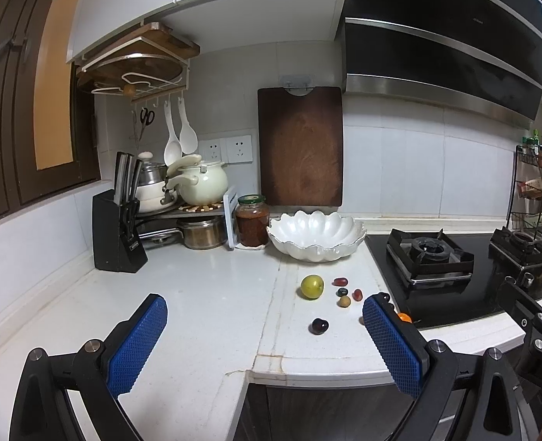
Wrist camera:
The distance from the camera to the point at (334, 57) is 63 centimetres.
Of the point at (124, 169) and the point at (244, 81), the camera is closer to the point at (124, 169).
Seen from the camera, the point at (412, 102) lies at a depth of 63 centimetres.
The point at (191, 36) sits 51 centimetres from the camera.
